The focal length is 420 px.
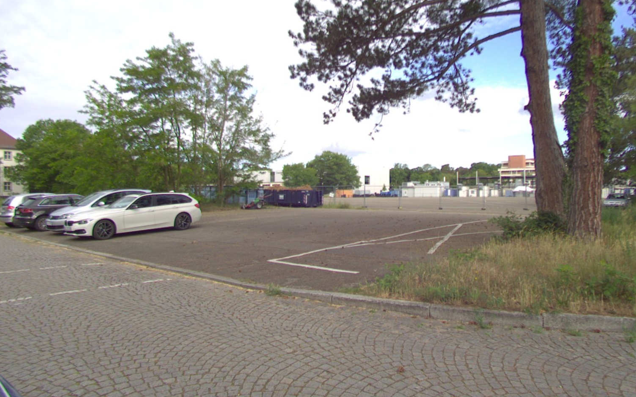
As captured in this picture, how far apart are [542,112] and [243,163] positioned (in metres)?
19.4

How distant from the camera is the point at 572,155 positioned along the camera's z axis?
918 cm

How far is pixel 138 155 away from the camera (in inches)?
1053

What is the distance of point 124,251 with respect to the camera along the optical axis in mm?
11646

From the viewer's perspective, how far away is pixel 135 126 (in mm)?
23948

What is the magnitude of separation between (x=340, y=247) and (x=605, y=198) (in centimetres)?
619

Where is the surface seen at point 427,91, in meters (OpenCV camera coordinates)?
(3.38, -3.21, 12.74)

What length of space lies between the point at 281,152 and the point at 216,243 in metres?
16.9

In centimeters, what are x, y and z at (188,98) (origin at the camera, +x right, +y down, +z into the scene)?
(-813, -614, 2689)

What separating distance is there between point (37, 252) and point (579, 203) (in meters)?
13.8

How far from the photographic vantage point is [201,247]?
472 inches

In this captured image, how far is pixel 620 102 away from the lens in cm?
887

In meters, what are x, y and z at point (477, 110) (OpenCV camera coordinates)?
(6.39, -3.43, 16.49)

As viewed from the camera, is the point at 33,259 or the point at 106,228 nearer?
the point at 33,259

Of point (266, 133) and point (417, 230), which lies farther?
point (266, 133)

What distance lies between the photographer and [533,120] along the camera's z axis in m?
10.3

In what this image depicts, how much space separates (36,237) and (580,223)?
1802 cm

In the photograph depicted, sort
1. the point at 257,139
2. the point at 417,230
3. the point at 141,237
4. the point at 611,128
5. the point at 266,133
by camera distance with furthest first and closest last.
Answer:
the point at 266,133
the point at 257,139
the point at 141,237
the point at 417,230
the point at 611,128

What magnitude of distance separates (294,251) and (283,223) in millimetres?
7975

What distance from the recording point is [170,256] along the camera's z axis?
10594 mm

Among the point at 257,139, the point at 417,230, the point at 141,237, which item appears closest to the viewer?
the point at 417,230

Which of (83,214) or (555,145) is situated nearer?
(555,145)

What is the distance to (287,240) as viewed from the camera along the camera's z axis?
12.7 meters
